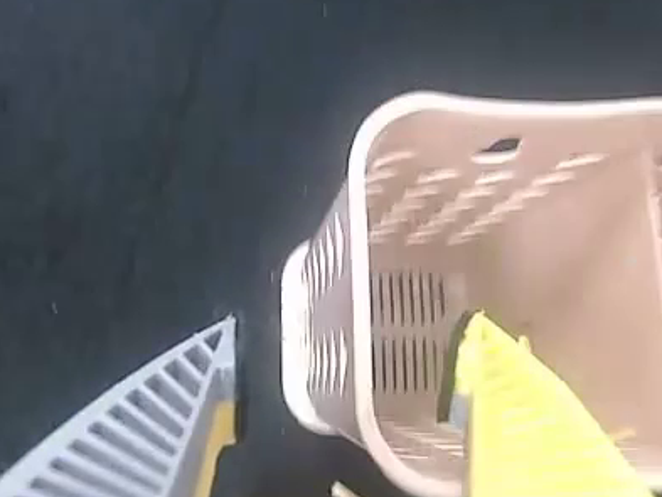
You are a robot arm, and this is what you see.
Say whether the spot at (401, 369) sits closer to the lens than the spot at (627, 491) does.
no
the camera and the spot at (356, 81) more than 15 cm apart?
yes
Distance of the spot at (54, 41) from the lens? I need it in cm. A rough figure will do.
31
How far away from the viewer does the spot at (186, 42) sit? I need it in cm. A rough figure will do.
31
